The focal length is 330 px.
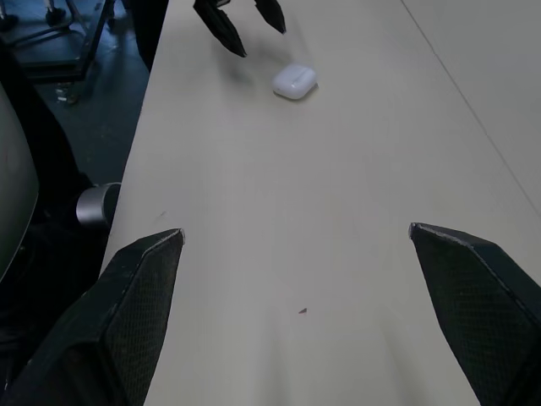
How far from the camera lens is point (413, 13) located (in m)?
0.488

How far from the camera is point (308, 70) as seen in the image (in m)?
0.389

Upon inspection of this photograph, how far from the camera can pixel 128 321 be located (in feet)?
0.211

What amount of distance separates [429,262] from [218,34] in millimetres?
336

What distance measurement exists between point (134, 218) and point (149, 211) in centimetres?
1.5

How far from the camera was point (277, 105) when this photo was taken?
37.8 centimetres

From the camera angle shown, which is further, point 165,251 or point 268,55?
point 268,55

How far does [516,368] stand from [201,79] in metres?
0.416

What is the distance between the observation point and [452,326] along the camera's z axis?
0.265 ft

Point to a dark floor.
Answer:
(94, 117)

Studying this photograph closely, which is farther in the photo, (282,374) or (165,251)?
(282,374)

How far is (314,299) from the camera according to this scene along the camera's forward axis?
0.797 ft

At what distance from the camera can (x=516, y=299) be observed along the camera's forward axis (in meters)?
0.060

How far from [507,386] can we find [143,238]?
8.7 centimetres

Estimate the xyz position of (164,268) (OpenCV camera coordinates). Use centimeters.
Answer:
(-2.8, 1.7, 8.6)

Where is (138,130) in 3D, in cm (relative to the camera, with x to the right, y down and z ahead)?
(-15.1, -8.2, 37.2)

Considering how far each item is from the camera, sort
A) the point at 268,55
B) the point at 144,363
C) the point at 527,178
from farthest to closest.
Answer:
the point at 268,55
the point at 527,178
the point at 144,363

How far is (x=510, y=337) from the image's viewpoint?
61 millimetres
